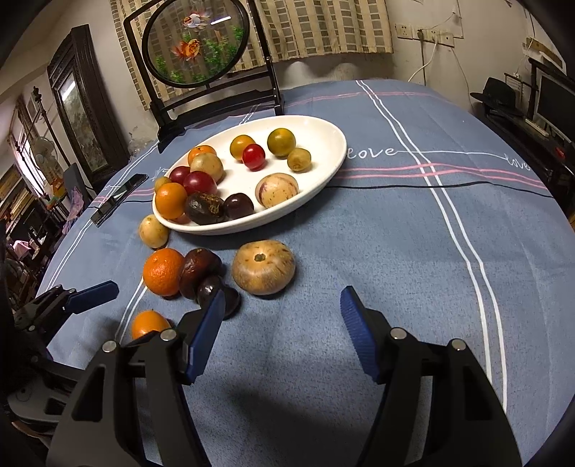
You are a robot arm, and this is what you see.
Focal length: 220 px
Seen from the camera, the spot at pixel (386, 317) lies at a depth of 124 millimeters.
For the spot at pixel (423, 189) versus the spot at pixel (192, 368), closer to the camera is the spot at pixel (192, 368).
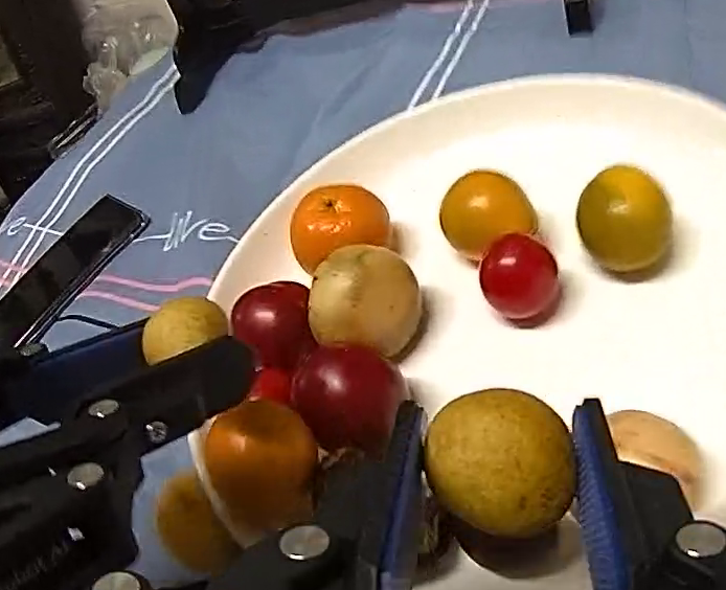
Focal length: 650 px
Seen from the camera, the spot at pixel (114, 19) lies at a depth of 1425 millimeters.
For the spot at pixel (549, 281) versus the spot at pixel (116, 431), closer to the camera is the spot at pixel (116, 431).
